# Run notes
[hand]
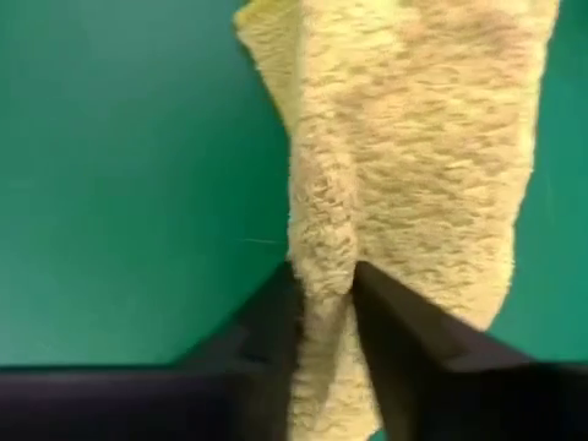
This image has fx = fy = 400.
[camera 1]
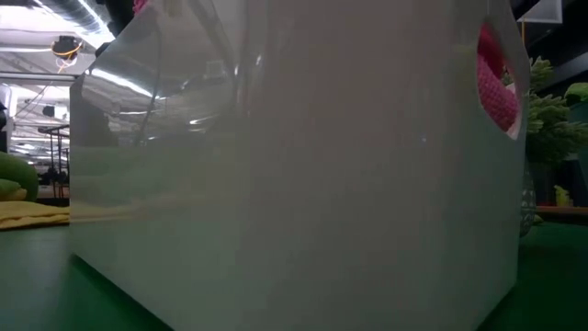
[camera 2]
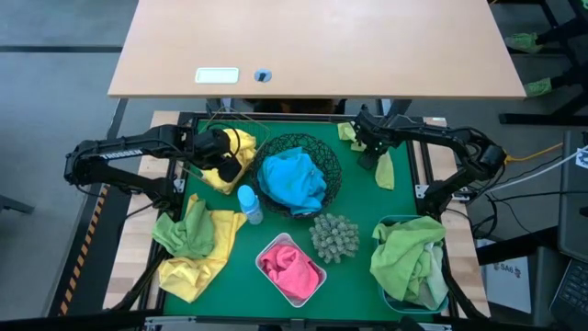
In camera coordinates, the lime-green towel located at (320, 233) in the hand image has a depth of 96 millimeters.
